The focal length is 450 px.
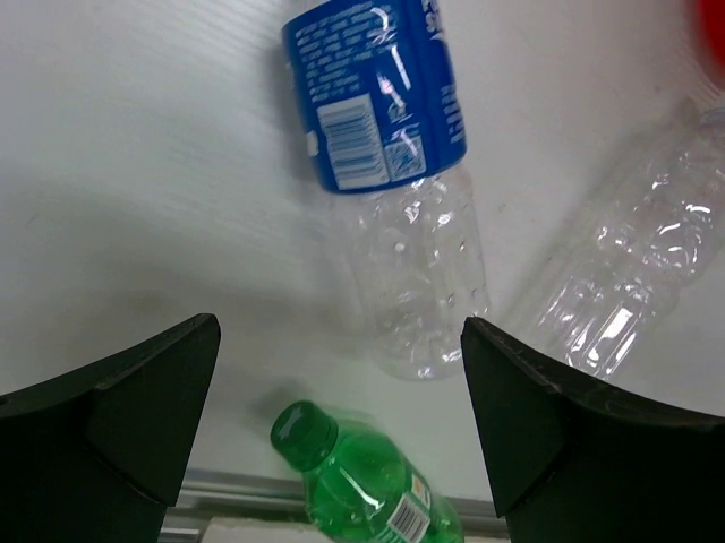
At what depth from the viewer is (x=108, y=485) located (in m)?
0.086

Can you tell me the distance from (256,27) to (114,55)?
0.191ft

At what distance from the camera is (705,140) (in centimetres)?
28.2

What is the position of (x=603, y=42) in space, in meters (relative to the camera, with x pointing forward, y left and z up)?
(0.240, -0.136, 0.128)

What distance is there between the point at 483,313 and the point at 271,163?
0.513 feet

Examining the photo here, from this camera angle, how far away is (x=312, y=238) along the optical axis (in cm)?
22.6

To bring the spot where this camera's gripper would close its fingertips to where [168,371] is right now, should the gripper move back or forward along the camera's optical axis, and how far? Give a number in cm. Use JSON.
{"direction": "back", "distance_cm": 3.7}

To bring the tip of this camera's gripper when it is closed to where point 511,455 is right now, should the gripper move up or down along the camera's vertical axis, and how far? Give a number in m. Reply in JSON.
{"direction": "down", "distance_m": 0.025}

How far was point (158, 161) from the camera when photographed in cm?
19.3

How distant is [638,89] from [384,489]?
0.879ft

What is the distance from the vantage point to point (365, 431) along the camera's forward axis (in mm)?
256

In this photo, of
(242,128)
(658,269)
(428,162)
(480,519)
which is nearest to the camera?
(428,162)

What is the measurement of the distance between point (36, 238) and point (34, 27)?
0.082 meters

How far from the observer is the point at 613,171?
10.68 inches

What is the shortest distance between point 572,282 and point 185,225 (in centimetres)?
23.9

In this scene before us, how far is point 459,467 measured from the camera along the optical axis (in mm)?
317

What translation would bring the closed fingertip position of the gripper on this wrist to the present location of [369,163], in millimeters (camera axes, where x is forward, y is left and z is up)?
(19, -11, 59)

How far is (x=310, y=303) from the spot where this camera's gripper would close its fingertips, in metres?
0.091

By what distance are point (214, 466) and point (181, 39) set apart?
22.1 centimetres

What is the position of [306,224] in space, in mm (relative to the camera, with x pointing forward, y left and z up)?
(223, 24, 26)

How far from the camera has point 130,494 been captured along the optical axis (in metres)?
0.095

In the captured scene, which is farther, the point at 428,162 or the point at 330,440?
the point at 330,440

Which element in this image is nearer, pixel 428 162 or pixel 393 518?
pixel 428 162

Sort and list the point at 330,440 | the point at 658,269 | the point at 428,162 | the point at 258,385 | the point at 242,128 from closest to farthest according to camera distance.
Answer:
1. the point at 428,162
2. the point at 242,128
3. the point at 330,440
4. the point at 258,385
5. the point at 658,269

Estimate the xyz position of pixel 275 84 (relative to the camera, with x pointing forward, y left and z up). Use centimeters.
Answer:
(19.8, 3.5, 8.6)

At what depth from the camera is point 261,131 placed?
202mm

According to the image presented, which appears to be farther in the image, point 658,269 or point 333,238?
point 658,269
